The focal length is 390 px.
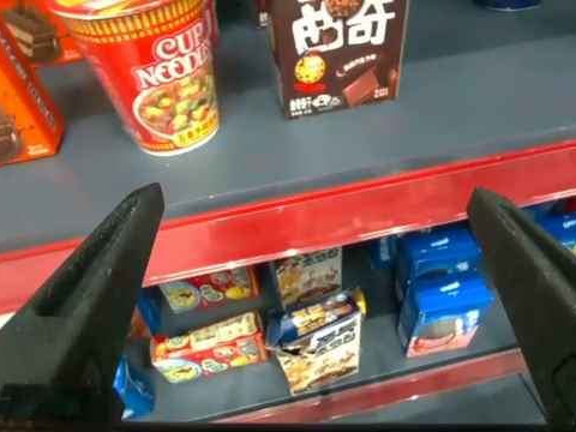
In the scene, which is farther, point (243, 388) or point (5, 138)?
point (243, 388)

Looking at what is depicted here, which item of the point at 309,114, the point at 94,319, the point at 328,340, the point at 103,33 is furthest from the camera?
the point at 328,340

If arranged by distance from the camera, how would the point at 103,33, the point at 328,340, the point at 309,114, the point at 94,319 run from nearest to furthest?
the point at 94,319 → the point at 103,33 → the point at 309,114 → the point at 328,340

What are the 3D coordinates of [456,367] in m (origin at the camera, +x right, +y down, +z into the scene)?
(0.257, 0.232, 0.594)

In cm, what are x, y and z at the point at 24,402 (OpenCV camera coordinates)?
(-4.3, 3.0, 6.2)

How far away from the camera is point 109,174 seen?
0.271m

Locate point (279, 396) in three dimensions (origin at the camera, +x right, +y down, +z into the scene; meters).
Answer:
(-0.013, 0.265, 0.570)

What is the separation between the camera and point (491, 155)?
25.9cm

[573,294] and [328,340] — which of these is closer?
[573,294]

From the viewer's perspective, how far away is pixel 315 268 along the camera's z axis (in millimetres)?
596

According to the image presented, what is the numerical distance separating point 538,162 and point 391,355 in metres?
0.422

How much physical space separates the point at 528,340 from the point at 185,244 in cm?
18.4

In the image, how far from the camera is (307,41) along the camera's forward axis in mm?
262

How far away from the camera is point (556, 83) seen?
1.013 ft

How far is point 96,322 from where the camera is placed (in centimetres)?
8.0

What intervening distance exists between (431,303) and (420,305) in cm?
1.5

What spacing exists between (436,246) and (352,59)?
35.7 cm

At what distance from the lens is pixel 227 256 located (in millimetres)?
244

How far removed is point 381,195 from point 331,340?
0.953 ft

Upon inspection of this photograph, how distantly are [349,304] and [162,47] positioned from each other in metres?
0.361

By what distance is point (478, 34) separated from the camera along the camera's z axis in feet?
1.242

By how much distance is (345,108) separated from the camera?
0.303 meters
